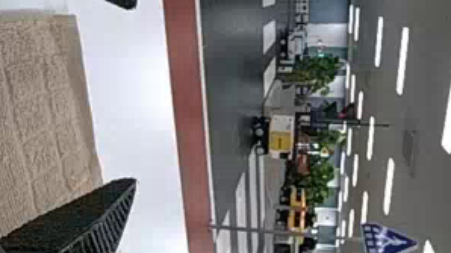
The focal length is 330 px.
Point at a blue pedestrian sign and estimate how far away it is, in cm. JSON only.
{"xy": [389, 244], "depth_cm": 304.5}
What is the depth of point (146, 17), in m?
0.41
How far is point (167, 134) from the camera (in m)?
0.47
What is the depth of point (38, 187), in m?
0.24
